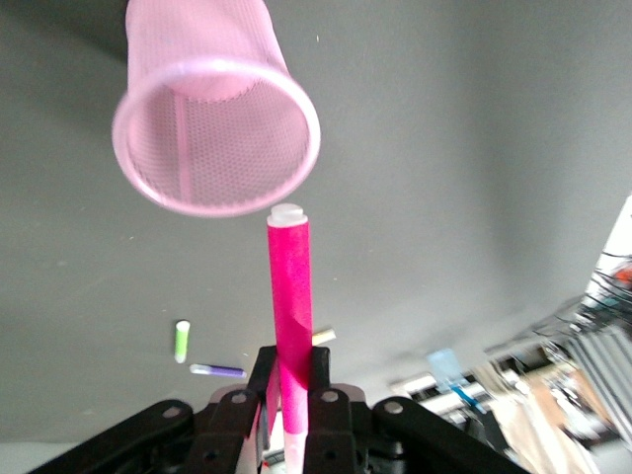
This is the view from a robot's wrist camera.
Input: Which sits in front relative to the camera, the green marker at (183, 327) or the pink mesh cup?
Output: pink mesh cup
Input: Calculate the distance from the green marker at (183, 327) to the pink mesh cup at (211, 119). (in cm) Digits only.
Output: 35.1
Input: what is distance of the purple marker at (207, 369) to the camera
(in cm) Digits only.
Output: 67.8
